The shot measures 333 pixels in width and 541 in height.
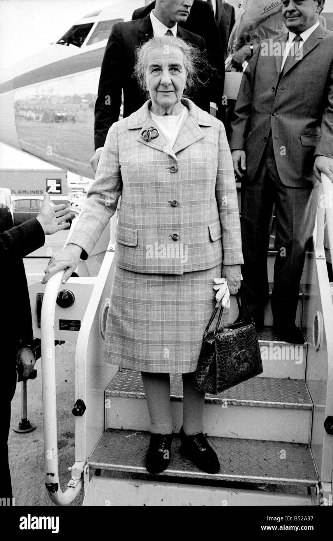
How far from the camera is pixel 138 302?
1948 mm

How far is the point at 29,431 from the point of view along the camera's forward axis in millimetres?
3311

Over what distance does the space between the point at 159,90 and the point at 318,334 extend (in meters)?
1.32

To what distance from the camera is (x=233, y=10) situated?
444 centimetres

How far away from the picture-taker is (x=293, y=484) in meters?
1.90

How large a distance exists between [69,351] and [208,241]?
377 centimetres

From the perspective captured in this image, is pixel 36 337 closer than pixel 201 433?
No

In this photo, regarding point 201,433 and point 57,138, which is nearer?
point 201,433

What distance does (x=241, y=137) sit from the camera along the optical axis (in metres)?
2.68

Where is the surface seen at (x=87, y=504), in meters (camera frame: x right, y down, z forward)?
(-0.35, 1.05, 2.06)

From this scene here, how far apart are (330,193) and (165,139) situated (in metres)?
0.82

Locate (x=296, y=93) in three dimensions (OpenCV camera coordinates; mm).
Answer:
(699, -956, 2482)

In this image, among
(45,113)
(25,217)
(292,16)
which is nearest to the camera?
(292,16)

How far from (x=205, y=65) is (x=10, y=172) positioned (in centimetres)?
1742

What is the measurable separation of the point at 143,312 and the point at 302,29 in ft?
5.96

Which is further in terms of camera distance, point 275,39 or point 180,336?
point 275,39

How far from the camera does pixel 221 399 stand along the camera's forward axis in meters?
2.21

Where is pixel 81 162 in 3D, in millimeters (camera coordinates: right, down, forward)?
(-1052, -1340, 5711)

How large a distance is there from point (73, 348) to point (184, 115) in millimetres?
4037

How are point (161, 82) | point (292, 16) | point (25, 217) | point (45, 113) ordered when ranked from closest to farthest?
1. point (161, 82)
2. point (292, 16)
3. point (45, 113)
4. point (25, 217)

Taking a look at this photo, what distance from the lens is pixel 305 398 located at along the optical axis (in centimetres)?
224

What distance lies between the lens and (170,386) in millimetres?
2383

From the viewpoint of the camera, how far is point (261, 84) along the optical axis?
263cm
